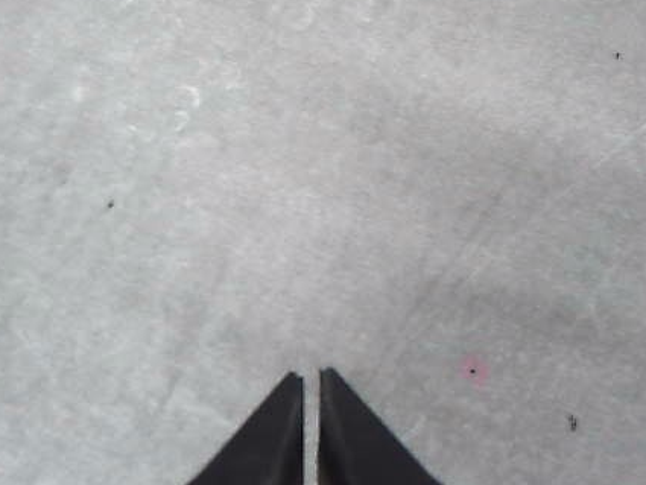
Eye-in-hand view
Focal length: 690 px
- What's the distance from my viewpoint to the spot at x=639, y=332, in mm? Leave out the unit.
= 251
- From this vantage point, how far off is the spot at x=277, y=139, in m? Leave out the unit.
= 0.285
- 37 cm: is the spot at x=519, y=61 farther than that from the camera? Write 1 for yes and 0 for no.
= 0
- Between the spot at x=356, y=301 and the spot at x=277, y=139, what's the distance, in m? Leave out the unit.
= 0.077
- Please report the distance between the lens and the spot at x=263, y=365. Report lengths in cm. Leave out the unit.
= 25.6
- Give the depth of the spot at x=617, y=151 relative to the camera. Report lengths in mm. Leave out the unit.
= 273
